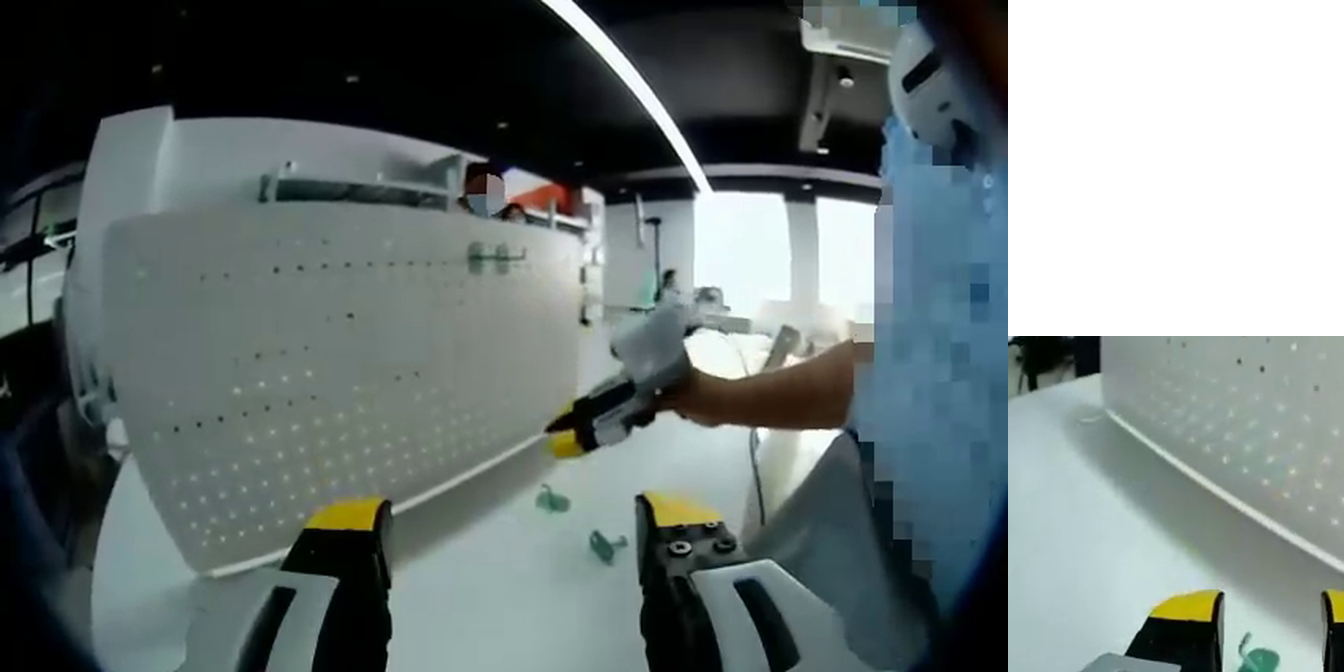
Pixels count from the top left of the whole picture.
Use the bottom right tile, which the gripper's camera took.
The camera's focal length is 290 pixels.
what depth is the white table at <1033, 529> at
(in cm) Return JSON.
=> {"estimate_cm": 28.5}
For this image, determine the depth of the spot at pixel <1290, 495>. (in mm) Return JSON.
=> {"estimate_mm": 246}
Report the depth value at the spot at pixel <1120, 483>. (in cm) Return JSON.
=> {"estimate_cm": 34.2}
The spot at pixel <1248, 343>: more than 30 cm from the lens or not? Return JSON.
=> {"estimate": false}
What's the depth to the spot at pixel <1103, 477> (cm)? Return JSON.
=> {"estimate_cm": 35.2}
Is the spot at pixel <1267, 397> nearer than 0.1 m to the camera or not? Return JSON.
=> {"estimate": false}
